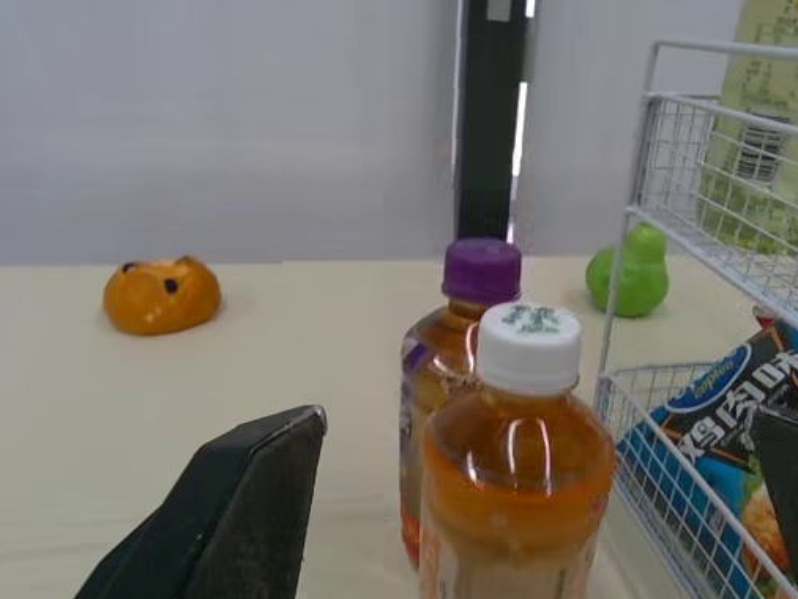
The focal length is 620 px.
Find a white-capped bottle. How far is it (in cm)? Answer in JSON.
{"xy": [513, 516], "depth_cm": 17.9}
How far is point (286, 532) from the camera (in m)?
0.082
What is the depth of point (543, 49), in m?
0.743
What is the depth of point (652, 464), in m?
0.324
